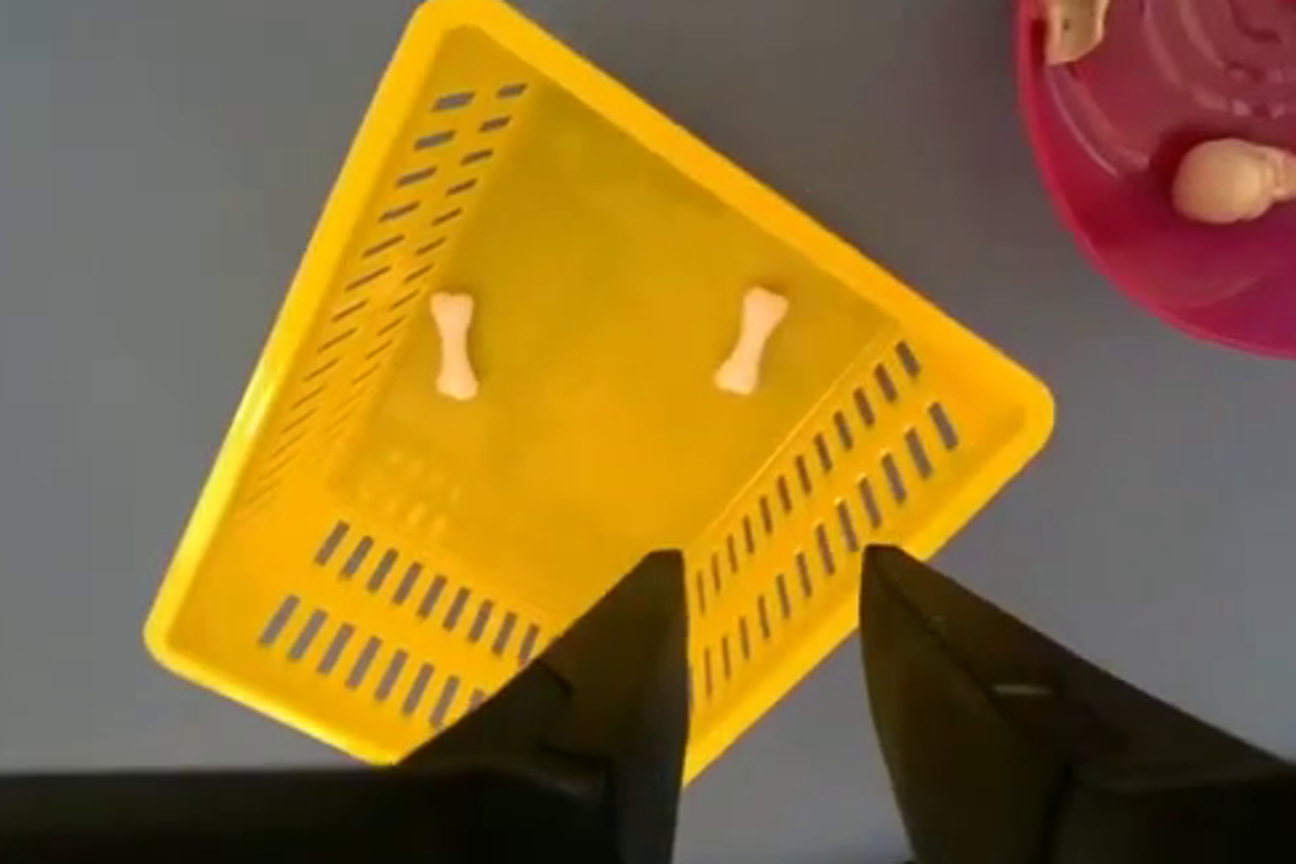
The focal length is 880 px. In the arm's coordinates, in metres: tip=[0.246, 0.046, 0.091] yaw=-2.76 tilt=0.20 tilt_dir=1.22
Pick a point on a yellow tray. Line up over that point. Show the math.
Yellow tray: at (318, 350)
Going straight down, the gripper lands at: (801, 330)
Offset right in the picture ≈ -0.082 m
Offset up in the picture ≈ 0.011 m (measured in the arm's xy plane; from this camera angle, the point appears below the landing spot)
Picture right, in the arm's axes = (cos(yaw), sin(yaw)) = (cos(-2.76), sin(-2.76)) = (-0.928, -0.372)
Picture up, in the arm's axes = (-sin(yaw), cos(yaw)) = (0.372, -0.928)
Move = offset right × picture right + offset up × picture up = -0.082 × (-0.928, -0.372) + 0.011 × (0.372, -0.928) = (0.080, 0.020) m
Target = tip + move = (0.246, 0.046) + (0.080, 0.020) = (0.326, 0.066) m
Distance to move = √(0.080² + 0.020²) = 0.082 m
Lined up already (within 0.02 m)? 0.082 ≥ 0.02, so no
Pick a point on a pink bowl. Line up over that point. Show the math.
Pink bowl: at (1281, 217)
Going straight down, the gripper lands at: (801, 330)
Offset right in the picture ≈ 0.090 m
Offset up in the picture ≈ 0.028 m
Picture right, in the arm's axes = (cos(yaw), sin(yaw)) = (cos(-2.76), sin(-2.76)) = (-0.928, -0.372)
Picture up, in the arm's axes = (-sin(yaw), cos(yaw)) = (0.372, -0.928)
Move = offset right × picture right + offset up × picture up = 0.090 × (-0.928, -0.372) + 0.028 × (0.372, -0.928) = (-0.073, -0.059) m
Target = tip + move = (0.246, 0.046) + (-0.073, -0.059) = (0.173, -0.013) m
Distance to move = √((-0.073)² + (-0.059)²) = 0.094 m
Lined up already (within 0.02 m)? 0.094 ≥ 0.02, so no
